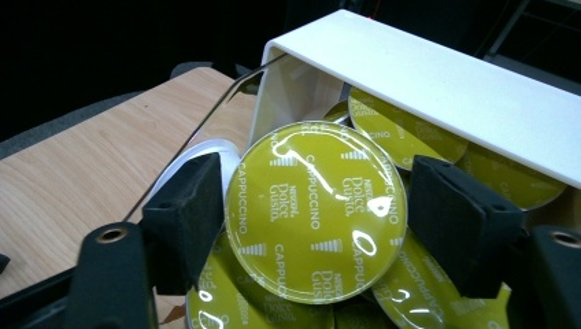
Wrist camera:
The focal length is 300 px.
sensor-to-coffee capsule @ [315, 210] distance: 3.0 in.
white box pixel: [439, 76]
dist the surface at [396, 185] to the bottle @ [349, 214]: No bottle in view.
measured distance the surface at [270, 48] to the surface at [159, 136]: 13.6 in.
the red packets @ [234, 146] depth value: Not visible.
